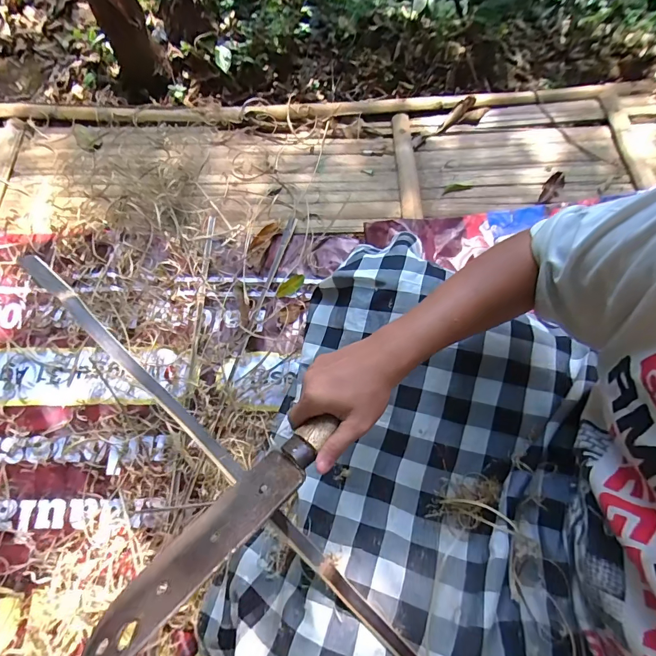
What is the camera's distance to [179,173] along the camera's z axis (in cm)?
85.3

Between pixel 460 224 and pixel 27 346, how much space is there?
0.819 metres

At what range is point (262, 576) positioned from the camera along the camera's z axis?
0.443m

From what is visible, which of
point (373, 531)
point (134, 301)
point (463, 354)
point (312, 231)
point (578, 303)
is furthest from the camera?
point (312, 231)

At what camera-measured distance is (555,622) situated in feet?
1.218

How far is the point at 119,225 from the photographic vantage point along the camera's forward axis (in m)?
0.780

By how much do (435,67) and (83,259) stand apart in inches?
59.78

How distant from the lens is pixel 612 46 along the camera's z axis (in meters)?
1.652

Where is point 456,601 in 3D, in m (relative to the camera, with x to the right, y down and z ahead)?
(0.129, 0.274, 0.394)

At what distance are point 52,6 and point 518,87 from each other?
213.3 centimetres

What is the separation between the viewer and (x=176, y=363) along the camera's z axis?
65.1cm

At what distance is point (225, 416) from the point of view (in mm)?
622

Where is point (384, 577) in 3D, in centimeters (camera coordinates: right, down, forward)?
(5.7, 25.3, 39.8)

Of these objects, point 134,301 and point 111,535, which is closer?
point 111,535

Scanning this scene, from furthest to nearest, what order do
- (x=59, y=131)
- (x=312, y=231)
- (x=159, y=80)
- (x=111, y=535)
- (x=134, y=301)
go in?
1. (x=159, y=80)
2. (x=59, y=131)
3. (x=312, y=231)
4. (x=134, y=301)
5. (x=111, y=535)

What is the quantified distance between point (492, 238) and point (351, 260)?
349 millimetres

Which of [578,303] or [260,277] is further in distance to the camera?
[260,277]

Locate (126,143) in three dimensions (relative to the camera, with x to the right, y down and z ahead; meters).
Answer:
(-0.451, -0.413, 0.882)

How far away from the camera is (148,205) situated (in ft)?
2.636

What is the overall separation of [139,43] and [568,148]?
1499 mm

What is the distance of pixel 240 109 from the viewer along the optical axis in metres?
0.891

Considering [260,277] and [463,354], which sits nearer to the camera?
[463,354]

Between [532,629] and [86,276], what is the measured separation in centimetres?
83.2
